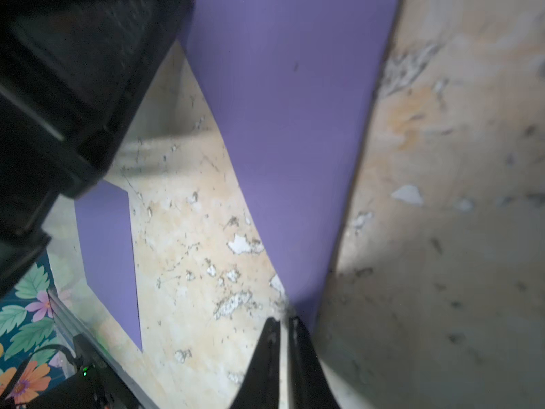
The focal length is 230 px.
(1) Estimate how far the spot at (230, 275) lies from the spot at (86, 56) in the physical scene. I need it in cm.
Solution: 9.8 cm
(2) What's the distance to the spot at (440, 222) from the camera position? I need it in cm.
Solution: 6.0 cm
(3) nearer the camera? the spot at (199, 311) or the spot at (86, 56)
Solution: The spot at (86, 56)
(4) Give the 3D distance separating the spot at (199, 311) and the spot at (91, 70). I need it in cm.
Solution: 12.2 cm
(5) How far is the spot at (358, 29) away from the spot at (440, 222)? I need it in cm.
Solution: 5.5 cm
